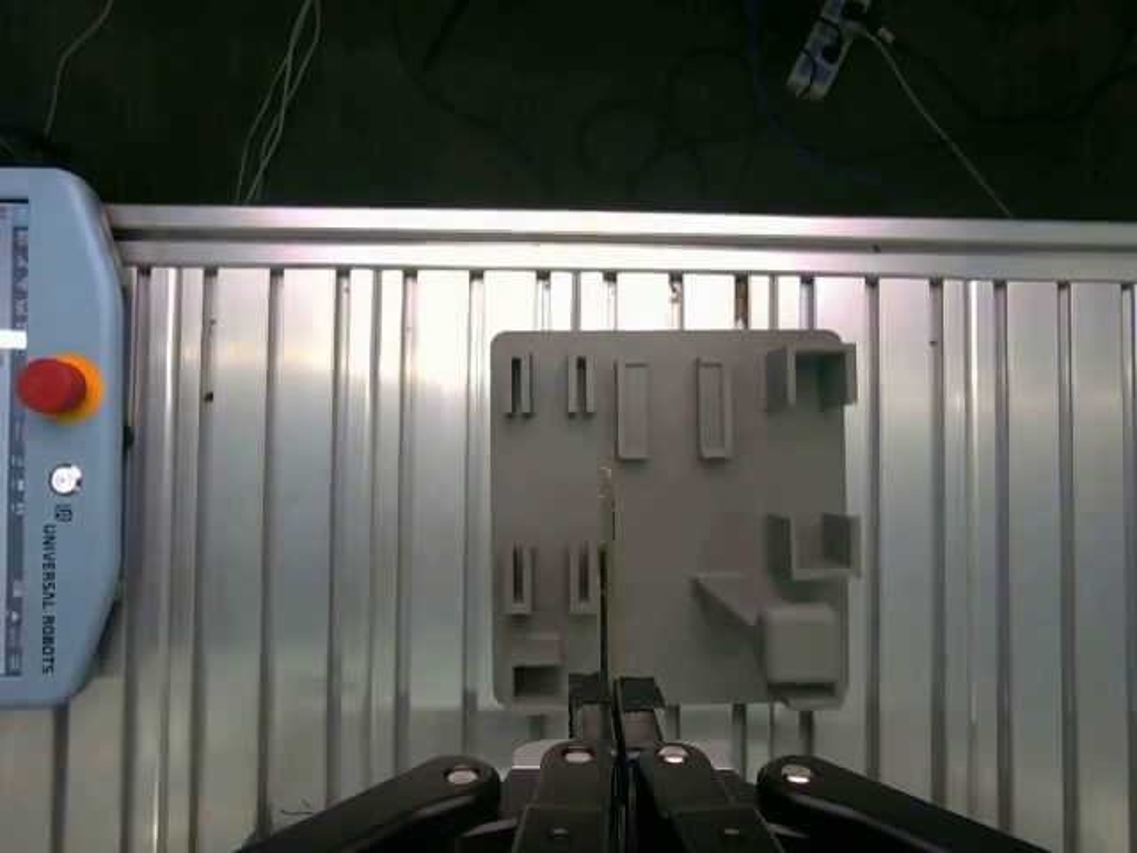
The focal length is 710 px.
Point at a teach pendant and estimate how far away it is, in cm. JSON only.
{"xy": [54, 446], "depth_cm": 37.8}
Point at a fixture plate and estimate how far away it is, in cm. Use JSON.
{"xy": [667, 516], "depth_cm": 40.9}
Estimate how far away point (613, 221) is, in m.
0.422
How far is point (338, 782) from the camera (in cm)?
40.8
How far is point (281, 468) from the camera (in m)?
0.414
